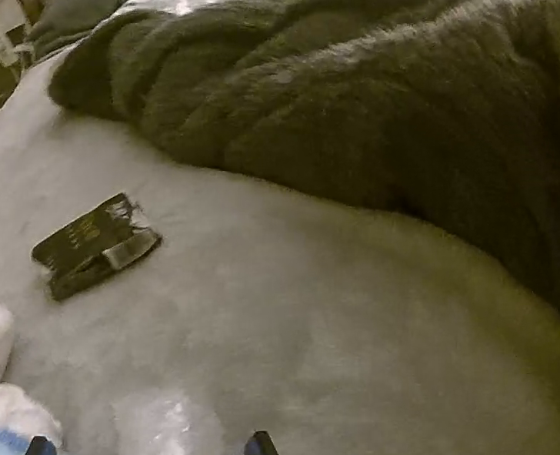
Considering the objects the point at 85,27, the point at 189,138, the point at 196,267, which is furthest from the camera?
the point at 85,27

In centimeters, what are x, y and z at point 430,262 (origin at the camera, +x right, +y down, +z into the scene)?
(7.0, 1.3, 21.0)

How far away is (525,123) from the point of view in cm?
15.9

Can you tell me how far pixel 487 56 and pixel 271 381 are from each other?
0.522 ft

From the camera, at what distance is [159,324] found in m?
0.217

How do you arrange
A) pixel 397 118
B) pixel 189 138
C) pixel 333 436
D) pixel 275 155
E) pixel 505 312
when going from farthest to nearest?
pixel 189 138 > pixel 275 155 > pixel 397 118 > pixel 505 312 > pixel 333 436

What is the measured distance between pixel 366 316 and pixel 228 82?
0.186 m

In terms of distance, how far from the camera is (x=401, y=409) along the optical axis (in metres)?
0.158

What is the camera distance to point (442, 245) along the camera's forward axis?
21.5cm

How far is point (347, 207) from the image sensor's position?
0.839 ft

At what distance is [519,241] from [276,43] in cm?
23.1

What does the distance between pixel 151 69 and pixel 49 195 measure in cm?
13.9

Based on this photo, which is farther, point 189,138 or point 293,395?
point 189,138

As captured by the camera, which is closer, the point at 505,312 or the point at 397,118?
the point at 505,312

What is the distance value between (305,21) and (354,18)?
3.8 cm

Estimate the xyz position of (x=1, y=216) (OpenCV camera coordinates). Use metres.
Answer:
(-0.243, -0.017, 0.369)

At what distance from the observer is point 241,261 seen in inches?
9.50

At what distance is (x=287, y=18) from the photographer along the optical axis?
35.0 cm

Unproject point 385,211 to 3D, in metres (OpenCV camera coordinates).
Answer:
(0.055, -0.010, 0.245)

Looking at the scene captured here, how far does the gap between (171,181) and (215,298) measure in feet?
0.425

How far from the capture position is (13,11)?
129.8 cm

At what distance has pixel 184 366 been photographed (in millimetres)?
194

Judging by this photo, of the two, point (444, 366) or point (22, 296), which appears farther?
point (22, 296)
